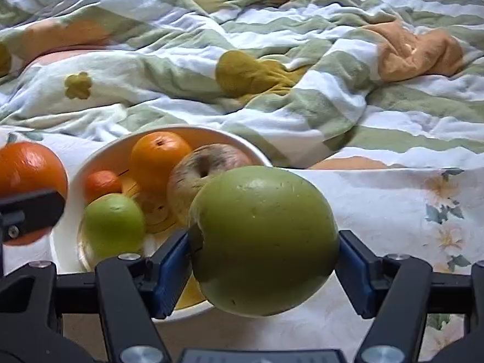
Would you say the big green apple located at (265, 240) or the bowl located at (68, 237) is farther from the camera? bowl
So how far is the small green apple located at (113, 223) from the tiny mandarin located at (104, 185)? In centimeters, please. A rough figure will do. 6
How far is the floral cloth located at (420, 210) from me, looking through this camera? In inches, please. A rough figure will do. 13
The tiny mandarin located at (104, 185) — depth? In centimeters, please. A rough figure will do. 34
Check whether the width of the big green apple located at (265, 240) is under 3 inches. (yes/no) yes
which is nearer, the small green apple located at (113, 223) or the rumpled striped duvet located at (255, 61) small green apple
